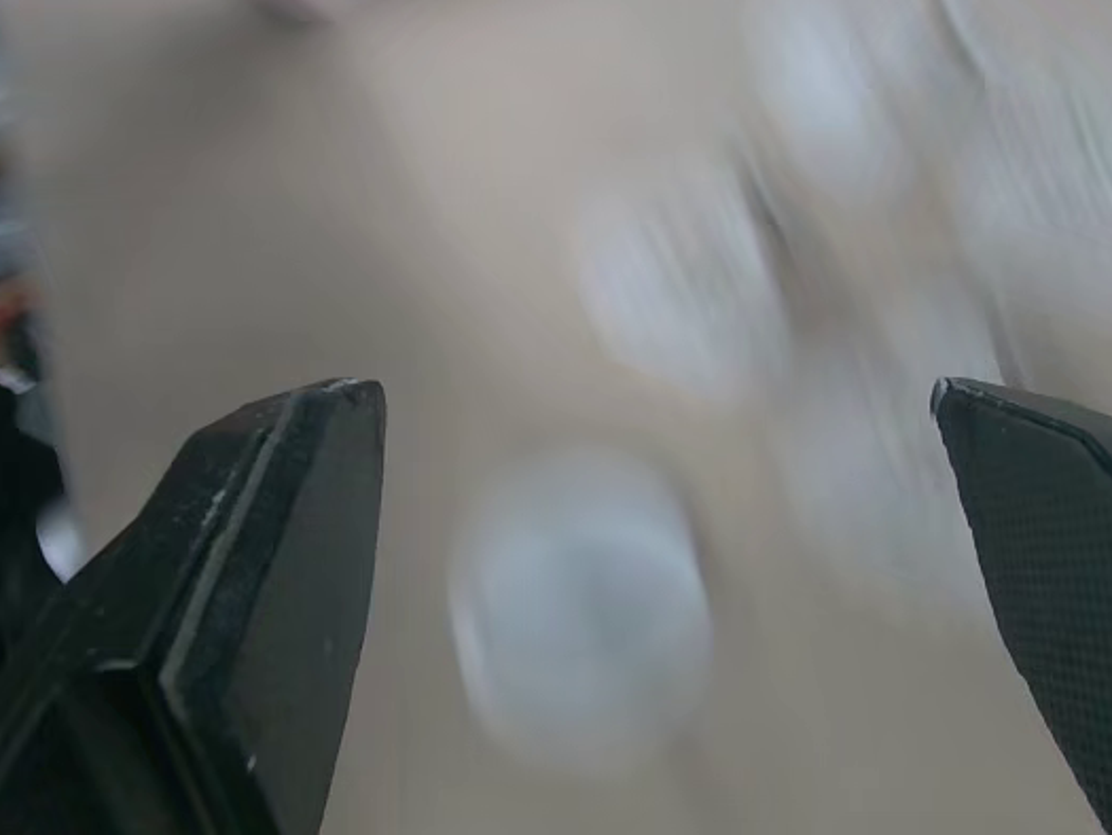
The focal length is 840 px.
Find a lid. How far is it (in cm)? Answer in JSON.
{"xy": [579, 613], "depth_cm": 22.2}
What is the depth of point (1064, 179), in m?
0.27
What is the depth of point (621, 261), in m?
0.30
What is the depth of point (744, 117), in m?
0.33
